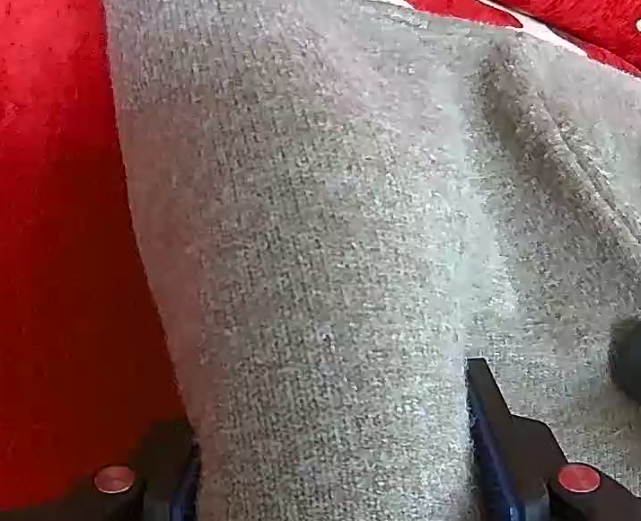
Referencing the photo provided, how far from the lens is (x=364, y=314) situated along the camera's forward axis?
0.270 feet

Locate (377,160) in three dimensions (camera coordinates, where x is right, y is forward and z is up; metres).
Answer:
(0.010, 0.094, 0.017)

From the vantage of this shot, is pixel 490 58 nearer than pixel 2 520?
No

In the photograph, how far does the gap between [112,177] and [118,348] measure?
2.71 inches

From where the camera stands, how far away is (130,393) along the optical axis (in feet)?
0.56

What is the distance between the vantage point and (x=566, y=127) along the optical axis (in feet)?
0.47

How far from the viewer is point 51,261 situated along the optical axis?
0.587ft

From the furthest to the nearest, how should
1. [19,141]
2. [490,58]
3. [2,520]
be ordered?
[19,141] > [490,58] > [2,520]

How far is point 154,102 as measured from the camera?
3.76 inches

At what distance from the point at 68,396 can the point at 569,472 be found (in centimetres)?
15.0

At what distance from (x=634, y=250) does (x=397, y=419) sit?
0.302 ft

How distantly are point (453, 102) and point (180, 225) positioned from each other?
0.301 ft

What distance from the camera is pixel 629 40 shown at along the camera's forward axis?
422mm

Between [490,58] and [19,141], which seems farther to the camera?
[19,141]

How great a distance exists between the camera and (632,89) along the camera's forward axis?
16.5 cm

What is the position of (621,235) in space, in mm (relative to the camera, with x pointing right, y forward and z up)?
(80, 131, 6)

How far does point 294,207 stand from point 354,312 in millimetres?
19

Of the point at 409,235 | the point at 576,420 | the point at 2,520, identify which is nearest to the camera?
the point at 2,520

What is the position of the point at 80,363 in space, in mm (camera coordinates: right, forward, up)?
(-80, 169, -34)

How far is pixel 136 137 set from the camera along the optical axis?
0.10 m

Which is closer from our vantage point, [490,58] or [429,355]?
[429,355]

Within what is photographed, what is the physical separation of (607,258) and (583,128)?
0.04 m

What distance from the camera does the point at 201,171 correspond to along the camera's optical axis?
0.09 metres
